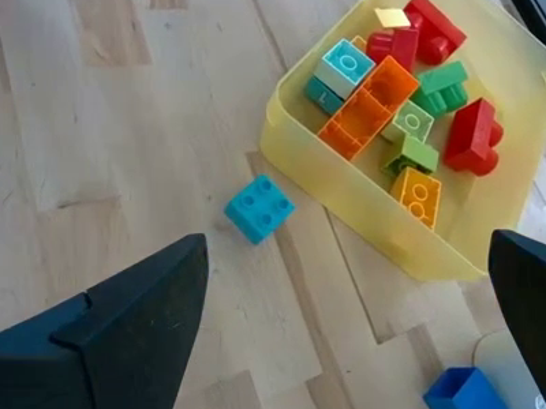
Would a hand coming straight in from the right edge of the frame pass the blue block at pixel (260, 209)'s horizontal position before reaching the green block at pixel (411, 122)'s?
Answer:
No
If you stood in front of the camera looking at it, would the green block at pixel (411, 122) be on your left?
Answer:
Yes
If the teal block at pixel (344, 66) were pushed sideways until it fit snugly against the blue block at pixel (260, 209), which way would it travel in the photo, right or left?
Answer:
Left
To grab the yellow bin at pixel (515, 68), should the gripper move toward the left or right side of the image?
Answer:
Right
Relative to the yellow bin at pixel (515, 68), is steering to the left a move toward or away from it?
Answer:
Away from
